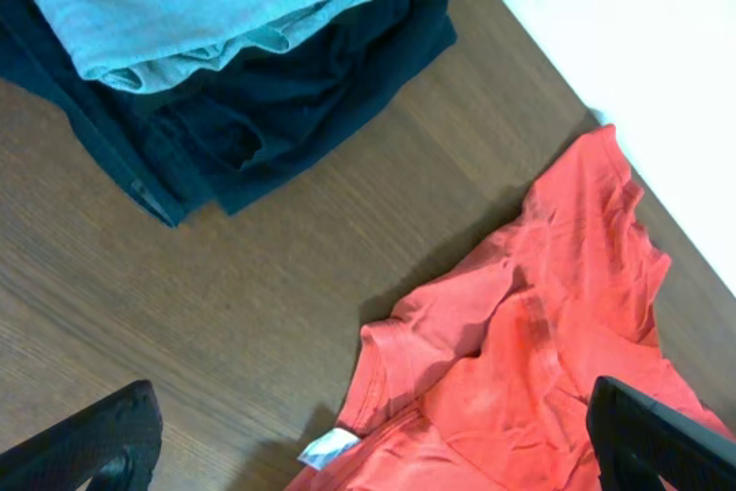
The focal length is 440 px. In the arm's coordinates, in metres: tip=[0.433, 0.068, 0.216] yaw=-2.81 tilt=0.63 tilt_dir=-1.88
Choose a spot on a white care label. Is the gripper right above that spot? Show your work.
White care label: at (338, 441)
Going straight down, the gripper lands at: (245, 304)
Offset right in the picture ≈ 0.066 m
Offset up in the picture ≈ -0.101 m
Picture right, in the arm's axes = (cos(yaw), sin(yaw)) = (cos(-2.81), sin(-2.81)) = (-0.946, -0.326)
Picture up, in the arm's axes = (-sin(yaw), cos(yaw)) = (0.326, -0.946)
Move = offset right × picture right + offset up × picture up = 0.066 × (-0.946, -0.326) + (-0.101) × (0.326, -0.946) = (-0.095, 0.074) m
Goal = tip + move = (0.433, 0.068) + (-0.095, 0.074) = (0.338, 0.142) m
Length of the move = √((-0.095)² + 0.074²) = 0.120 m
Lined up (within 0.02 m)? 0.120 ≥ 0.02, so no
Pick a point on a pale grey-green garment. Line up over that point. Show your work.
Pale grey-green garment: at (138, 42)
Going straight down, the gripper lands at: (245, 304)
Offset right in the picture ≈ -0.063 m
Offset up in the picture ≈ 0.138 m
Picture right, in the arm's axes = (cos(yaw), sin(yaw)) = (cos(-2.81), sin(-2.81)) = (-0.946, -0.326)
Picture up, in the arm's axes = (-sin(yaw), cos(yaw)) = (0.326, -0.946)
Move = offset right × picture right + offset up × picture up = -0.063 × (-0.946, -0.326) + 0.138 × (0.326, -0.946) = (0.105, -0.110) m
Goal = tip + move = (0.433, 0.068) + (0.105, -0.110) = (0.538, -0.042) m
Length of the move = √(0.105² + (-0.110)²) = 0.152 m
Lined up before moving (within 0.02 m)? 0.152 ≥ 0.02, so no
